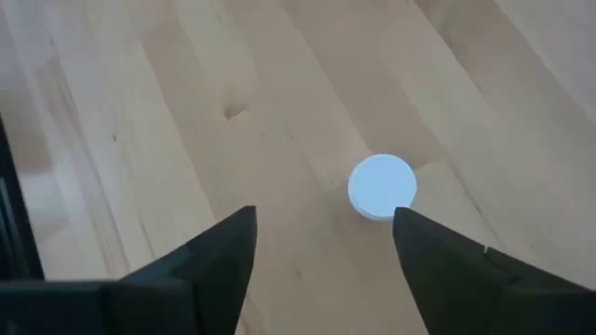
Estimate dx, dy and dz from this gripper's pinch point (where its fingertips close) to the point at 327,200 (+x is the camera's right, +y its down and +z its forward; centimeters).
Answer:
(1.4, 0.9, 13.5)

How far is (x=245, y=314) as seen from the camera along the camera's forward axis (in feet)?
0.805

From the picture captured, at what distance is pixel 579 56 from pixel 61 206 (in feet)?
1.550

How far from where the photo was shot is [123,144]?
0.301m

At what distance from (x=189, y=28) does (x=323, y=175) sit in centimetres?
20.5

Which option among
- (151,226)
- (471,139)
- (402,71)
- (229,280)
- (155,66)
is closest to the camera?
(229,280)

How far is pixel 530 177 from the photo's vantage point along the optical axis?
21.3 cm

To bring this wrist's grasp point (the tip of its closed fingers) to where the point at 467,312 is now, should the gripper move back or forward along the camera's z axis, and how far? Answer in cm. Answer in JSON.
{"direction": "back", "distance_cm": 4.4}

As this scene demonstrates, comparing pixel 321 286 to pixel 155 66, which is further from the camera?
pixel 155 66

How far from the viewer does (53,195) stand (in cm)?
31.3

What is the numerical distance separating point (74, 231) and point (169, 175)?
0.393 ft

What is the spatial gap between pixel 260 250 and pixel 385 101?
0.160 m

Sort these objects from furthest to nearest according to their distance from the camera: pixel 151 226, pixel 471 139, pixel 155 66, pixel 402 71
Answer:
pixel 155 66 > pixel 151 226 > pixel 402 71 > pixel 471 139

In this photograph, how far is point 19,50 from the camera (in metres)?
0.361

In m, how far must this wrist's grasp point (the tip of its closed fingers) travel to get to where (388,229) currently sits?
0.138

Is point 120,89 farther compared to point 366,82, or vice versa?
point 120,89

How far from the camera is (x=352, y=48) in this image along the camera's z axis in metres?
0.260

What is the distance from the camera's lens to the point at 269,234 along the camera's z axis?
0.251 metres

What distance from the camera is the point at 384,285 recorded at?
225 millimetres

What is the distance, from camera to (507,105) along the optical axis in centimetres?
22.4

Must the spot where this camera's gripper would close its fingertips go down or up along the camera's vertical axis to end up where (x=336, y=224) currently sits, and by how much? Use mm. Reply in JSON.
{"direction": "down", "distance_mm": 27}

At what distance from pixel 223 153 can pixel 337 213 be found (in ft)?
0.376

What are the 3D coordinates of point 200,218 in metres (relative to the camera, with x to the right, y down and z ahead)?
(-0.086, 0.046, 0.269)

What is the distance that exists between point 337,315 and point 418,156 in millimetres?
137

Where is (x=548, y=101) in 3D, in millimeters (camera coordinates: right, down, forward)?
(183, -47, 218)

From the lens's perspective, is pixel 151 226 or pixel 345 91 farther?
pixel 151 226

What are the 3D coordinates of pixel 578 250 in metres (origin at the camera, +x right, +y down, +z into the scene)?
(0.188, 0.056, 0.200)
